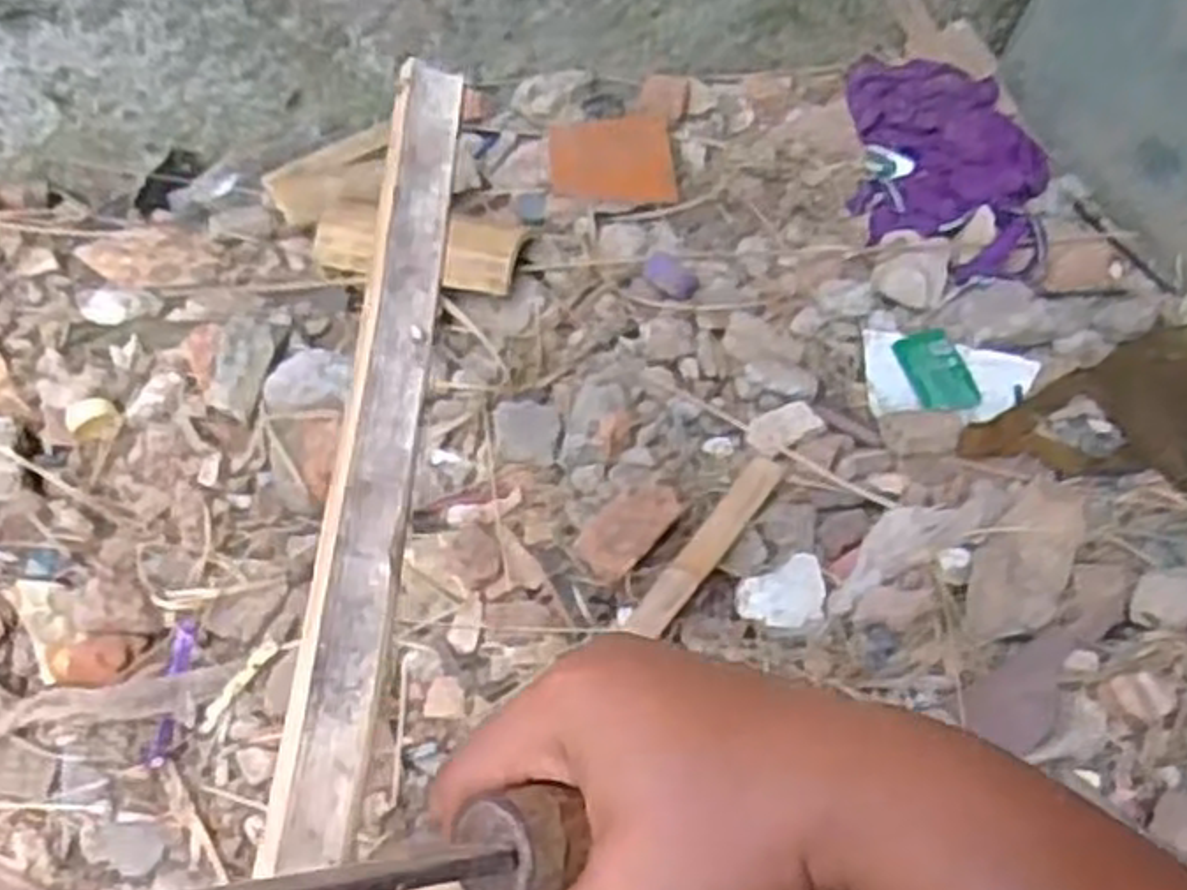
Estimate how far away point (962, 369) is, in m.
1.08
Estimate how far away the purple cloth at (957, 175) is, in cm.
127.1
